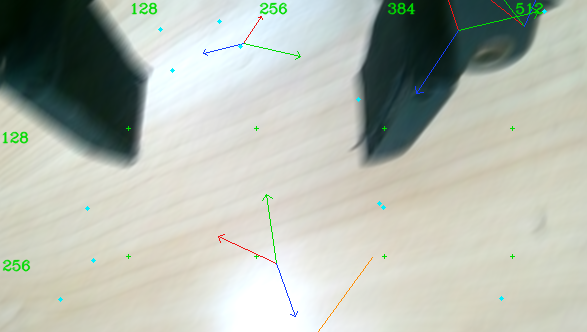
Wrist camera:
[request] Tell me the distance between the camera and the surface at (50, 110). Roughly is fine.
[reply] 0.08 meters
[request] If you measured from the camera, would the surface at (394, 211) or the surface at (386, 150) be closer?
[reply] the surface at (386, 150)
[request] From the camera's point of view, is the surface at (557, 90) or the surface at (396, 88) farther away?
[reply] the surface at (557, 90)
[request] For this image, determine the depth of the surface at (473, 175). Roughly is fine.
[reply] 0.17 meters
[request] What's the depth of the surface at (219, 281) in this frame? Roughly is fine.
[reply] 0.22 meters
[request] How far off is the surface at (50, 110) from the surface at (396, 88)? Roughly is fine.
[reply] 0.06 meters
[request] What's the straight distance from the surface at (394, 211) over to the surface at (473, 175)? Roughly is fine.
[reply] 0.04 meters
